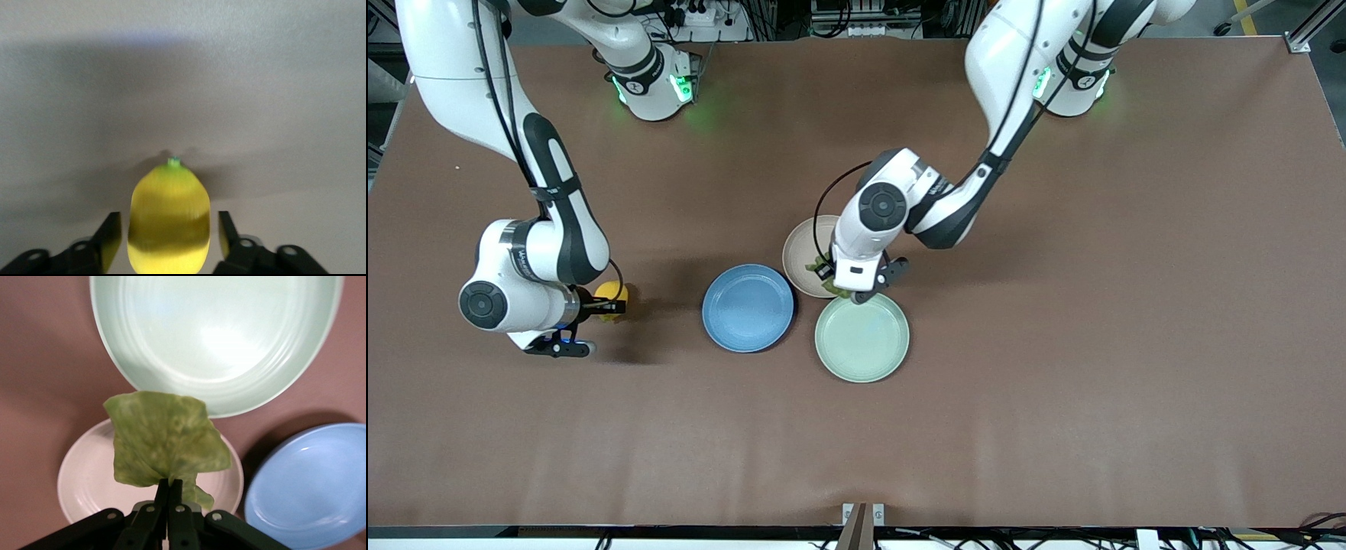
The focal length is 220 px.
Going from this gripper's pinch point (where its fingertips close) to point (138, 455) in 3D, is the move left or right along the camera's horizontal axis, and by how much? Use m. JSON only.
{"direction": "left", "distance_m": 0.021}

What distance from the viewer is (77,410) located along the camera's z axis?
0.218m

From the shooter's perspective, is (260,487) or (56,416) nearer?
(56,416)

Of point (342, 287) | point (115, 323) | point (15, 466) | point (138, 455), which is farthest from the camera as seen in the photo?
point (15, 466)

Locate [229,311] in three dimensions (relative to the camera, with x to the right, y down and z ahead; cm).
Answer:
(3.9, -9.1, 19.2)

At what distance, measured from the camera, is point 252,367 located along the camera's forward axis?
213mm

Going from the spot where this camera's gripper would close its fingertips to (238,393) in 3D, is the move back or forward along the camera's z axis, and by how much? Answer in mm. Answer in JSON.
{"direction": "forward", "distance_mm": 50}

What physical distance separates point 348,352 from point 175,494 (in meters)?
0.225

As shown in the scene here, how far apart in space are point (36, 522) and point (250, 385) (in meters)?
0.293

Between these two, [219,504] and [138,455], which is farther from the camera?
[219,504]

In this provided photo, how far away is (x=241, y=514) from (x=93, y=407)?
0.232 metres

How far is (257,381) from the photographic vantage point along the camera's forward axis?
213mm

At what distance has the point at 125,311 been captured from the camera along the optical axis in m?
0.177

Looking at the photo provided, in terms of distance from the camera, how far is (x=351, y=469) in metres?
0.280

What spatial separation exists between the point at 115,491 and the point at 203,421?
0.162m

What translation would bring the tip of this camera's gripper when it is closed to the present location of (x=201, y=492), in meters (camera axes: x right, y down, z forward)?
(0.024, -0.001, 0.012)

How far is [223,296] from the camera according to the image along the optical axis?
0.187m

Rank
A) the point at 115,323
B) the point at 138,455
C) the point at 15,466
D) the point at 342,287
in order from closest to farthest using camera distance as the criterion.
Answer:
the point at 138,455, the point at 115,323, the point at 342,287, the point at 15,466

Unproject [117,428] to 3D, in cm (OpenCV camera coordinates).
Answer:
(-4.5, 0.8, 14.8)

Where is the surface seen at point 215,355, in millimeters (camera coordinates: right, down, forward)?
(28, -56, 206)

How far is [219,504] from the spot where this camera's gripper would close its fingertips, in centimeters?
12.1

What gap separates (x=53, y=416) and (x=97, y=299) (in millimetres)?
122

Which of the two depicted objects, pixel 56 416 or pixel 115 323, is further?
pixel 56 416

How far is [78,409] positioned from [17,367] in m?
0.062

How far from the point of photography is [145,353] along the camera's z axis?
0.193m

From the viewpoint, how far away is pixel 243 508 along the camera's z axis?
0.291 metres

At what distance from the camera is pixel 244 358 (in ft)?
0.690
